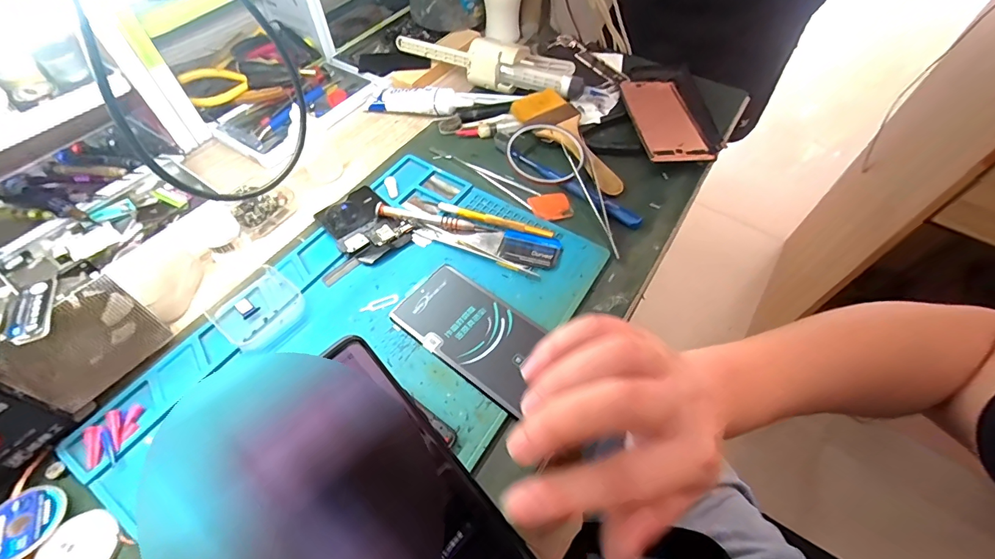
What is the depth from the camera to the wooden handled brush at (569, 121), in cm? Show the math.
Opposite edges: (517, 100), (624, 190)
Real size across the line of sight ≈ 15.6 cm
Apparent size = √((624 − 517)² + (190 − 100)²) = 140 px
Focal length ≈ 430 px
Depth = focal length × real size ÷ apparent size = 430 × 15.6 ÷ 140 = 47.9 cm
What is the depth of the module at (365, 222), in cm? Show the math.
Opposite edges: (349, 193), (393, 250)
Real size across the line of sight ≈ 6.9 cm
Apparent size = √((393 − 349)² + (250 − 193)²) = 72 px
Depth = focal length × real size ÷ apparent size = 430 × 6.9 ÷ 72 = 41.2 cm
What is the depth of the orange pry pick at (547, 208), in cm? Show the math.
Opposite edges: (531, 210), (570, 202)
Real size across the line of sight ≈ 4.0 cm
Apparent size = √((570 − 531)² + (210 − 202)²) = 40 px
Depth = focal length × real size ÷ apparent size = 430 × 4.0 ÷ 40 = 43.0 cm
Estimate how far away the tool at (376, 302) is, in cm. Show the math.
Opposite edges: (359, 310), (399, 297)
Real size across the line of sight ≈ 3.6 cm
Apparent size = √((399 − 359)² + (310 − 297)²) = 42 px
Depth = focal length × real size ÷ apparent size = 430 × 3.6 ÷ 42 = 36.9 cm
